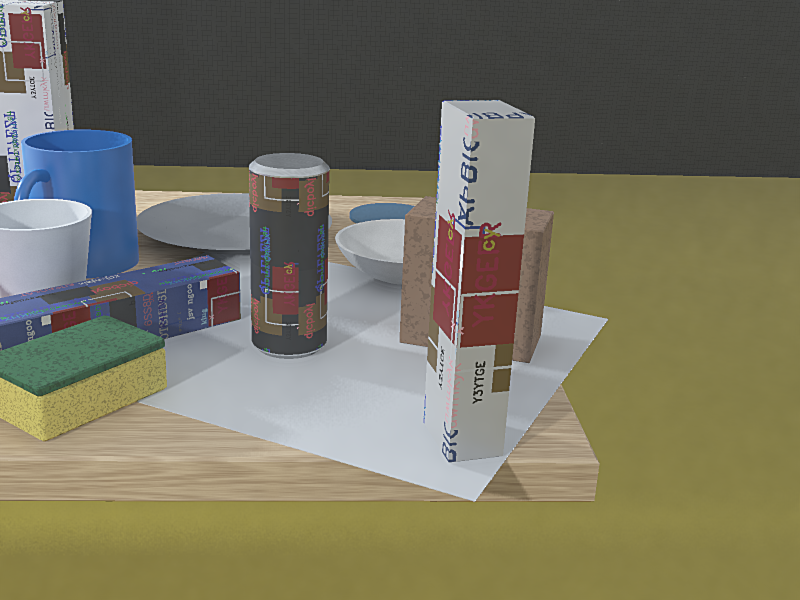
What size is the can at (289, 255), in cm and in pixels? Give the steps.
True size ~ 13.9 cm
Opposite edges: (289, 153), (289, 358)
Size in the image = 358 - 153 = 205 px
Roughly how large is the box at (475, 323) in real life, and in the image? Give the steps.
True size ~ 20.0 cm
Opposite edges: (467, 459), (489, 100)
Size in the image = sqrt((489 - 467)**2 + (459 - 100)**2) = 360 px
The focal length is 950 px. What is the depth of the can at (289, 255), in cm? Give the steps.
Distance from the camera = focal length * true size / size in the image = 950 * 13.9 / 205 = 64.4 cm
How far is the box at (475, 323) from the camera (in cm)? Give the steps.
Distance from the camera = focal length * true size / size in the image = 950 * 20.0 / 360 = 52.8 cm
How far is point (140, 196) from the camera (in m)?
1.02
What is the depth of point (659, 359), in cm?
225.3
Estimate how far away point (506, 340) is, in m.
0.52
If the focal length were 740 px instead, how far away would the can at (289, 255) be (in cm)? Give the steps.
Distance from the camera = focal length * true size / size in the image = 740 * 13.9 / 205 = 50.2 cm
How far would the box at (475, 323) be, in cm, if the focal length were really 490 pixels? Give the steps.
Distance from the camera = focal length * true size / size in the image = 490 * 20.0 / 360 = 27.2 cm
